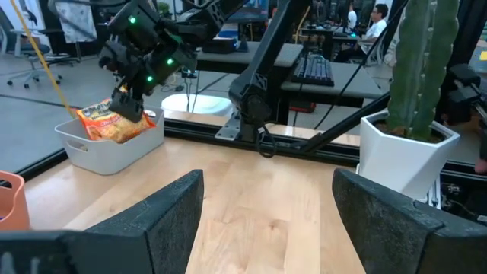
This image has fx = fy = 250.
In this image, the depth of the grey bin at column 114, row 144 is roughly 474 mm.
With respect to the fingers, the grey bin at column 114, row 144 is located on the left.
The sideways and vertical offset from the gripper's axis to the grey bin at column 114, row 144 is 265 mm to the left and 117 mm down.
